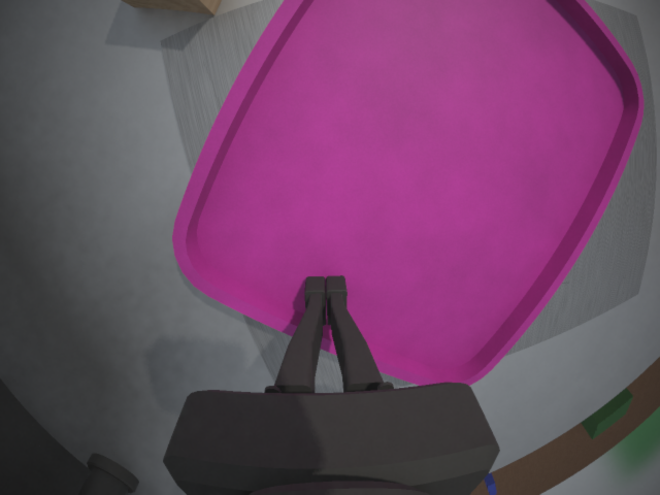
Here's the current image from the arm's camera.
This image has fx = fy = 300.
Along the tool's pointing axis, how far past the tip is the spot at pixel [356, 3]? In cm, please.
0.8 centimetres.

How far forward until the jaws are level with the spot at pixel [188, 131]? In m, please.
0.010 metres.

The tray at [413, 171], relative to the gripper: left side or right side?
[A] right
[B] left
[A] right

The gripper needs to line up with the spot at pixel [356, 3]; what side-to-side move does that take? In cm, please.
1.5 centimetres right.

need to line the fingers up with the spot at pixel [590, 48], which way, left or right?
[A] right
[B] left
[A] right

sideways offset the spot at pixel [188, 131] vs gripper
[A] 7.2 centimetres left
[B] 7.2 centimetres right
[A] 7.2 centimetres left

